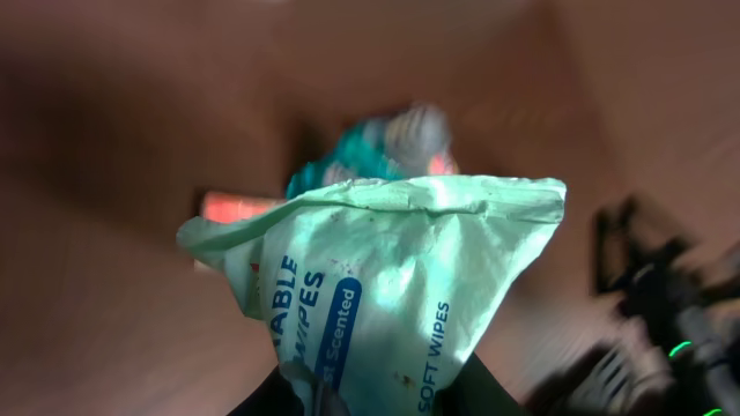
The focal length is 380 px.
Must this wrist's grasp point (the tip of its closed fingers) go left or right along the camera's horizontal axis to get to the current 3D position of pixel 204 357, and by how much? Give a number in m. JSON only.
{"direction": "left", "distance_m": 0.130}

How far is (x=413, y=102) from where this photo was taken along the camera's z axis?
0.498 meters

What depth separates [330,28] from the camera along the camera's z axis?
1.486ft

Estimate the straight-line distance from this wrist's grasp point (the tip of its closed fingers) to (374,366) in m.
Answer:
0.029

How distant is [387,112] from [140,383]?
366 mm

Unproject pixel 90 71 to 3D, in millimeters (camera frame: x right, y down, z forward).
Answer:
(-227, -111, 299)

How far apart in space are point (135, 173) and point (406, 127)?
262mm

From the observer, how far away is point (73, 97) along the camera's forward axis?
28.8cm

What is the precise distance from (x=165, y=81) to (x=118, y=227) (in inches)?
5.33

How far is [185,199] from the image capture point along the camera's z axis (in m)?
0.313

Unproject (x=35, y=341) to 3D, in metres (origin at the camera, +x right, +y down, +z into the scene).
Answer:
(-0.219, 0.086, 0.241)

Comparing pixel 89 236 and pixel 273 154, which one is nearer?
pixel 89 236

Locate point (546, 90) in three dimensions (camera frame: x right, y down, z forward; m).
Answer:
(0.331, -0.225, 0.711)

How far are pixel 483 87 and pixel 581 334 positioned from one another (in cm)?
41.0

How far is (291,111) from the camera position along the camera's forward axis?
0.392 metres

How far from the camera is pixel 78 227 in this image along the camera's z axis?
0.268 m

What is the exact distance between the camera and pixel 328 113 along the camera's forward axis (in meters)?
0.417

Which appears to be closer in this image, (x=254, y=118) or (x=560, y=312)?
(x=254, y=118)

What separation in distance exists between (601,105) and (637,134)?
9.9 centimetres

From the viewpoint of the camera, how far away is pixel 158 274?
0.288 m

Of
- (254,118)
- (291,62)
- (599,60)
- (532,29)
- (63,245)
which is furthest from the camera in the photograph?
(599,60)

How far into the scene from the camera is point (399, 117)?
1.446 ft

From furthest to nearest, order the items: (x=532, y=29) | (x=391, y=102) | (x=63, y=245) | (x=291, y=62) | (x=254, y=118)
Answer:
1. (x=532, y=29)
2. (x=391, y=102)
3. (x=291, y=62)
4. (x=254, y=118)
5. (x=63, y=245)

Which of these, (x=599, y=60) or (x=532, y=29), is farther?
(x=599, y=60)

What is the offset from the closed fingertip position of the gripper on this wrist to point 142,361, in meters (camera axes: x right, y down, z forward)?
(-0.165, 0.077, 0.174)

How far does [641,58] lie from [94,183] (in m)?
1.005

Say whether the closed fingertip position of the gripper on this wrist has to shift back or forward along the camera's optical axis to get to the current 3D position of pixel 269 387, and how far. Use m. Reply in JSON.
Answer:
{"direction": "back", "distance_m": 0.031}
